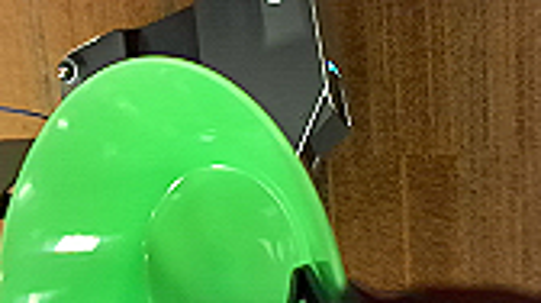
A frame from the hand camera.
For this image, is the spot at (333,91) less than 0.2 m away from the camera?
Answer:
Nope
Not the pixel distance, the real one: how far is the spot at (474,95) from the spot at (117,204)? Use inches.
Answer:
28.8 in
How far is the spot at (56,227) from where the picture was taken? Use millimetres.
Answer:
174 mm
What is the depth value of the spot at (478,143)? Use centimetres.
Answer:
64.7 cm
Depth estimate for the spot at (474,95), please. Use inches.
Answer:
25.2 in
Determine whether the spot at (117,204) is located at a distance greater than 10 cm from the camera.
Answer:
Yep
